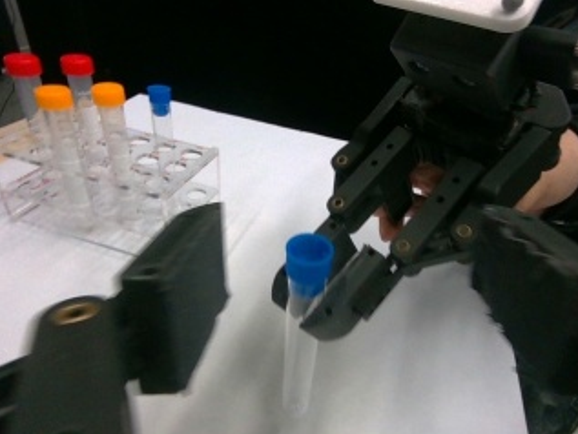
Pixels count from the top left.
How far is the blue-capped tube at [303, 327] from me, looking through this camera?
Estimated at 14.7cm.
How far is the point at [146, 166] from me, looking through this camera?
Estimated at 30.5cm.
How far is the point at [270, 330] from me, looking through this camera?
Estimated at 27.7cm.
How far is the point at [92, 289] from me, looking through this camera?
Estimated at 29.4cm.
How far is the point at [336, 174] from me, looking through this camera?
Estimated at 18.3cm.
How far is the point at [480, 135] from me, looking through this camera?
Estimated at 15.2cm.
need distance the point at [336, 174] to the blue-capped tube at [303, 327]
Best guess: 7.2cm.
